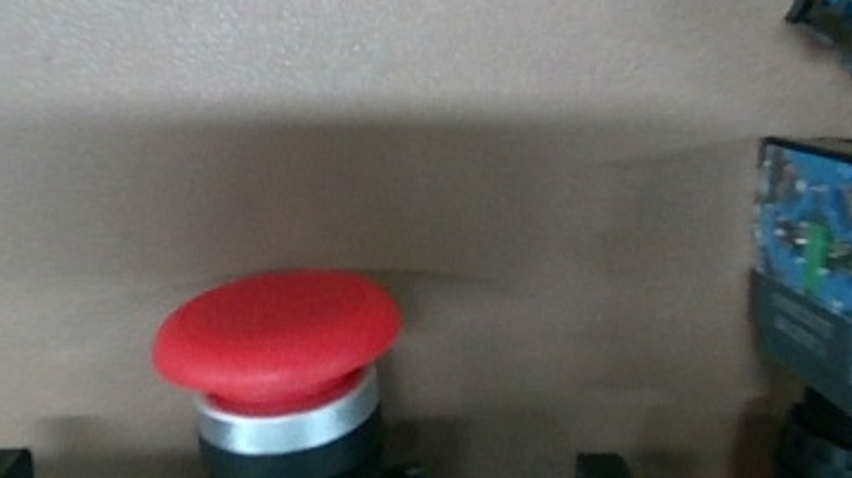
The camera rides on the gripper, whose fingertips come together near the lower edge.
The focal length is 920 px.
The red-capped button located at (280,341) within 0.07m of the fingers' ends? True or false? true
